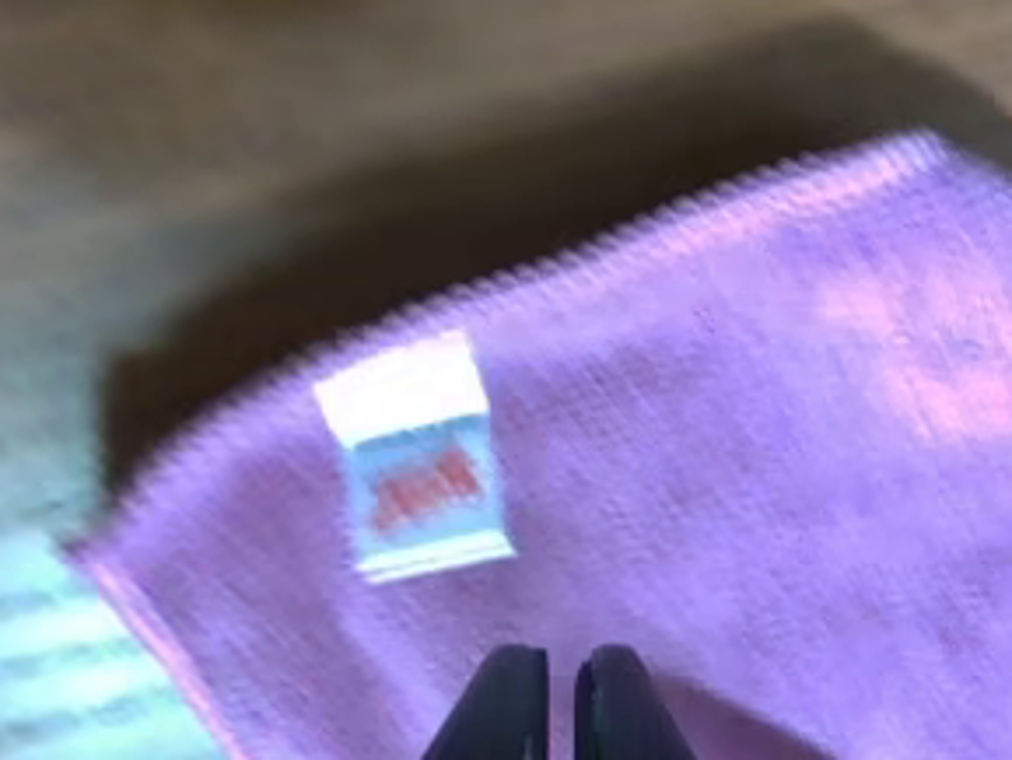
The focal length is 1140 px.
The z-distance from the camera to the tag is sixteen centimetres.
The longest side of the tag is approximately three centimetres.
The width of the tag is two centimetres.
